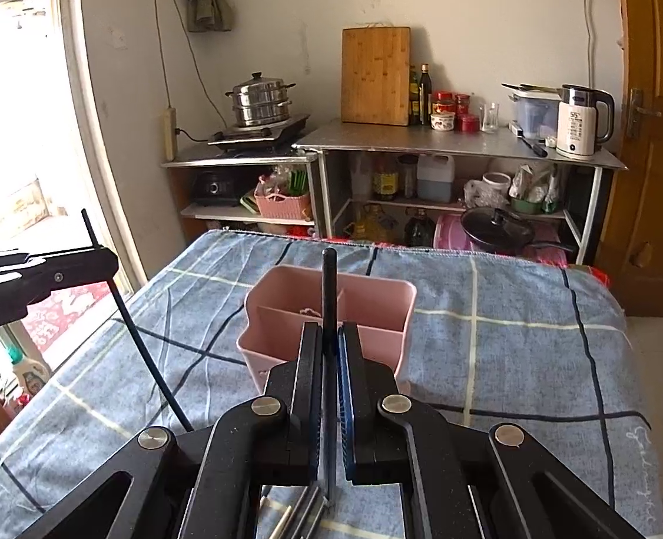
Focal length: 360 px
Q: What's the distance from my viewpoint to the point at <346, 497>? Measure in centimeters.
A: approx. 28.2 centimeters
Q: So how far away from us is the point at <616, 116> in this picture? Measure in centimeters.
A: approx. 103.9 centimeters
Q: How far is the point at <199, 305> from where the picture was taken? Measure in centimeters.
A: approx. 53.8 centimeters
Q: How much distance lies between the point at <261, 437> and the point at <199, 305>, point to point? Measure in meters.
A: approx. 0.503 meters
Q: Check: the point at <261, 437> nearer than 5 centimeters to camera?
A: no
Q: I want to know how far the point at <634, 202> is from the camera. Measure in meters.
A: approx. 1.005 meters
